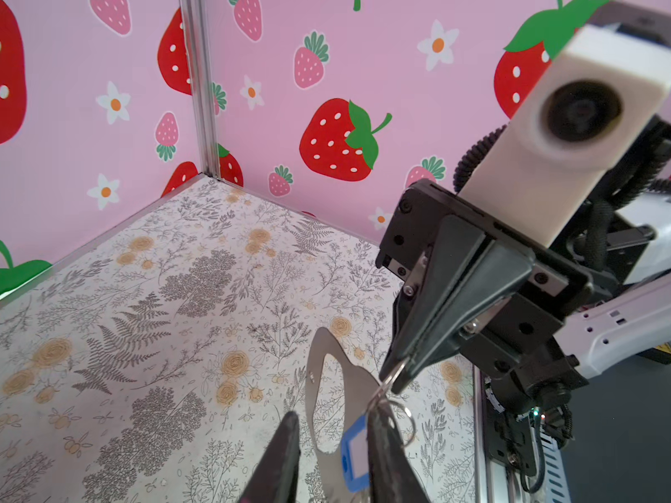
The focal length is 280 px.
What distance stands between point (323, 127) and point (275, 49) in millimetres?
163

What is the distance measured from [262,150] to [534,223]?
2.253 ft

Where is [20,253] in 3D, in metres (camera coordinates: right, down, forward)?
(-0.494, 0.002, 0.440)

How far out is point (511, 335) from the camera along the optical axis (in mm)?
155

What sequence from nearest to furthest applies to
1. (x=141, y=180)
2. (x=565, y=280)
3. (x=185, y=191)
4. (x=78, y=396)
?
(x=565, y=280)
(x=78, y=396)
(x=141, y=180)
(x=185, y=191)

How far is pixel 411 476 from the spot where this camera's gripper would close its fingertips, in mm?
34

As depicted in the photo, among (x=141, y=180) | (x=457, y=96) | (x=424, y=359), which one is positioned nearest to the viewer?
(x=424, y=359)

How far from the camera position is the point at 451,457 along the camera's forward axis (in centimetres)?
38.5

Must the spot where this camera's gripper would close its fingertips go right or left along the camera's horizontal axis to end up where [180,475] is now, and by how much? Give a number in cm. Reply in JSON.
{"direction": "left", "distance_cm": 17.8}

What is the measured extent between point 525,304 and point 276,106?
0.640 m

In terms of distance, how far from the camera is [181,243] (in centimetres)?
56.0

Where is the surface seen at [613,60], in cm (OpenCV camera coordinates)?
(8.5, -5.4, 8.9)

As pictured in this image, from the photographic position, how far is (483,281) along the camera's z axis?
0.393 ft

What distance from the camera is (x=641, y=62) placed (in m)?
0.086

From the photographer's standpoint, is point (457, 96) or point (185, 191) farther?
point (185, 191)

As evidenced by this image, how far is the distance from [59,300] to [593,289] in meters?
0.625

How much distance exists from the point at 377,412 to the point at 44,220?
62.0 cm

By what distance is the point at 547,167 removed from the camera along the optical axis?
121 millimetres

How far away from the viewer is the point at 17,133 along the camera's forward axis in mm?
398

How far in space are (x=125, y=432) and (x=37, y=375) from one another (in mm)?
143

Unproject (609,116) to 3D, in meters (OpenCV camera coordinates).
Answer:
(0.091, -0.042, 0.096)

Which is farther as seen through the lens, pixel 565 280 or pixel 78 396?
pixel 78 396

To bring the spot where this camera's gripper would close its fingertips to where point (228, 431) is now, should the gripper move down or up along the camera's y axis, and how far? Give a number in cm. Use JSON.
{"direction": "down", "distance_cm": 16.2}

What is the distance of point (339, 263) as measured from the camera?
2.012 feet

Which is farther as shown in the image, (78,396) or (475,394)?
(475,394)

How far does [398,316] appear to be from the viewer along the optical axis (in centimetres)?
15.2

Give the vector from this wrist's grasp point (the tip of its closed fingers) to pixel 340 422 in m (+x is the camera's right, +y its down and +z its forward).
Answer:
(0.008, 0.171, 0.296)
